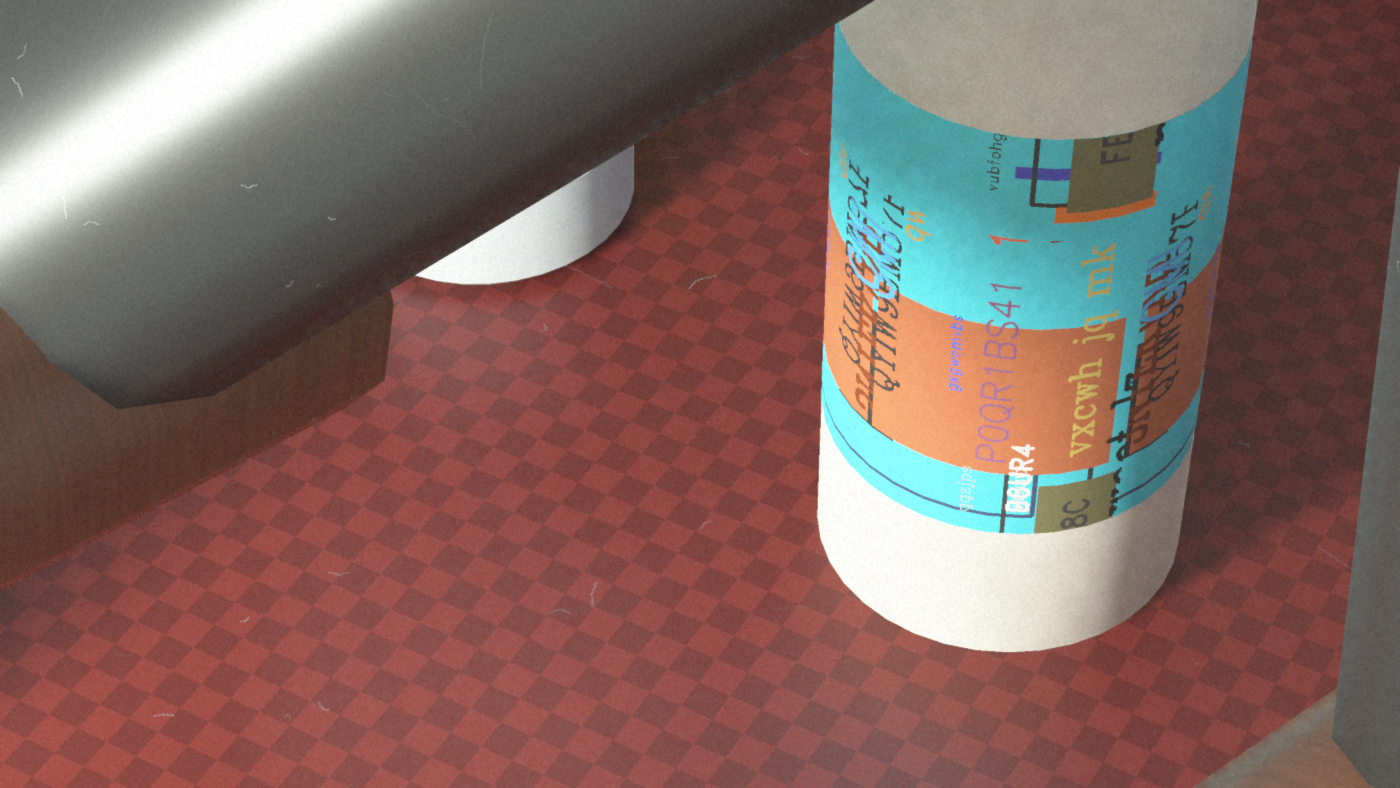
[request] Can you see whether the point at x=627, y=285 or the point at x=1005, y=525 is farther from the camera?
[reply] point at x=627, y=285
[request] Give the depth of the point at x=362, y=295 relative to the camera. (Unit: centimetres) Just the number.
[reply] 46.5
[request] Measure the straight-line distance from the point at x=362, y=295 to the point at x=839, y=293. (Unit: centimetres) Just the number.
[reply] 28.0
